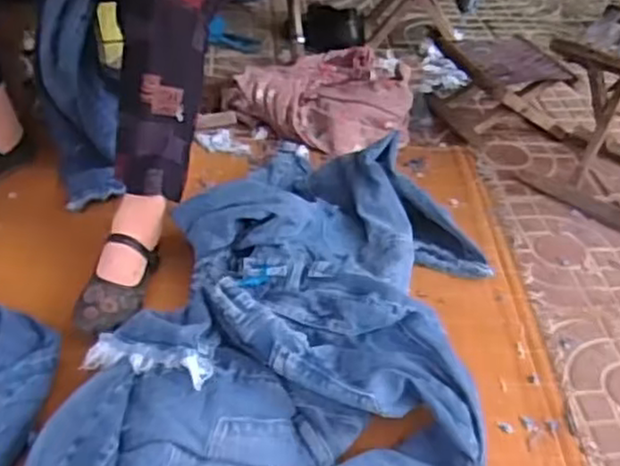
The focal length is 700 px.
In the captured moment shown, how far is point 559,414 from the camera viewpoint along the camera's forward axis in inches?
38.05

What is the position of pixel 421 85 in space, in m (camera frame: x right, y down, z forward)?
(0.299, -0.395, 1.878)

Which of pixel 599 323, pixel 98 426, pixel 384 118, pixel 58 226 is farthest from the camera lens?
pixel 384 118

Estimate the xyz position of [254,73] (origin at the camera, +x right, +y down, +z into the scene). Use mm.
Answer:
(-135, -390, 1749)

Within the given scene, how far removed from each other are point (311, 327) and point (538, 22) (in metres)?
1.812

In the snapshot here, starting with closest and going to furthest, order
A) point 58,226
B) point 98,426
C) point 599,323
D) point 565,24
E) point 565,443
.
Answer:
point 98,426, point 565,443, point 599,323, point 58,226, point 565,24

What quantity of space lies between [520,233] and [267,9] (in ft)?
4.997

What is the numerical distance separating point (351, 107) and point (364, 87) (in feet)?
0.308

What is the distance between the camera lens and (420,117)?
1730 mm

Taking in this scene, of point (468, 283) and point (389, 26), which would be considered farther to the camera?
point (389, 26)

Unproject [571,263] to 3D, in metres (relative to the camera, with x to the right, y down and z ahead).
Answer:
(0.478, 0.055, 1.262)

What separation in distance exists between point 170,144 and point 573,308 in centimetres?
71.9

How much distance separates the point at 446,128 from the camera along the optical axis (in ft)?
5.449

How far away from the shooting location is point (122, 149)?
1207 mm

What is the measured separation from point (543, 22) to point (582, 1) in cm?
31.9

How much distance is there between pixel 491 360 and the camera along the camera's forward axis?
1051 mm

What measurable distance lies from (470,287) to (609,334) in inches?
9.30

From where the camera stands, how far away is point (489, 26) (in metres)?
2.376

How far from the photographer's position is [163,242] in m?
1.214

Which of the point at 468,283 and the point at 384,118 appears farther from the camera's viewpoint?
the point at 384,118

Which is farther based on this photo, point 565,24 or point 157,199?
point 565,24

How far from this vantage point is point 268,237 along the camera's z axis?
1092 millimetres

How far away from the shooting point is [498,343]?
3.562 feet
